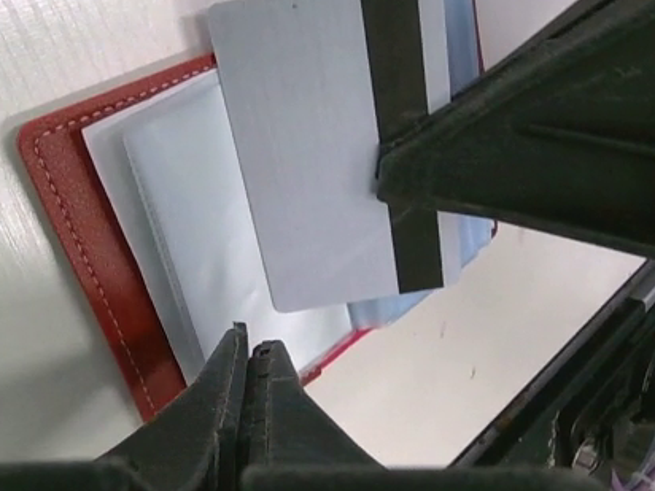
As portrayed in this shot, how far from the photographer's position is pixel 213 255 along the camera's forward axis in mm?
161

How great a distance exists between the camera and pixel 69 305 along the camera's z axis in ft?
0.461

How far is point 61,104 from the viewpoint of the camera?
132 mm

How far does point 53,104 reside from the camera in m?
0.130

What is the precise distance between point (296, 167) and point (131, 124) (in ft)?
0.140

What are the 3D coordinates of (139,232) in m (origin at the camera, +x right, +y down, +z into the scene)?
(-0.045, -0.003, 0.147)

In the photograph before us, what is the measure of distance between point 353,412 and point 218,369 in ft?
0.373

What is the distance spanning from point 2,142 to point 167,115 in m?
0.037

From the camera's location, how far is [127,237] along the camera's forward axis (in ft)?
0.476

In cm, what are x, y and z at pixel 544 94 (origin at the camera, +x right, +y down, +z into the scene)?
(4.8, -3.4, 14.4)

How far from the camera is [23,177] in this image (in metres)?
0.129

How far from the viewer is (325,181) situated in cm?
16.3

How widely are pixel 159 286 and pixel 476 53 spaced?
0.436 feet

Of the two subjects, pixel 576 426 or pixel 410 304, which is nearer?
pixel 410 304

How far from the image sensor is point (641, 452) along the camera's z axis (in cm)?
43.9

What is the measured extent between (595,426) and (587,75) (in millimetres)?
282

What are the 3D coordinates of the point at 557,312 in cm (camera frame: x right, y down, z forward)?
(11.4, 3.4, 31.6)

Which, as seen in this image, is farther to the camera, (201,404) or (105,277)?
(105,277)

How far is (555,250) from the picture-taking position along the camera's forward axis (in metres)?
0.302

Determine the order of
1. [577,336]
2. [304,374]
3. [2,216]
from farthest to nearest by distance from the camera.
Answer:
[577,336] > [304,374] > [2,216]

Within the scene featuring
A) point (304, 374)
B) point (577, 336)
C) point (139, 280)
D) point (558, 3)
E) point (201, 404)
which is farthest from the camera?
point (577, 336)

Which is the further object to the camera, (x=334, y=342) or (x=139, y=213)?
(x=334, y=342)
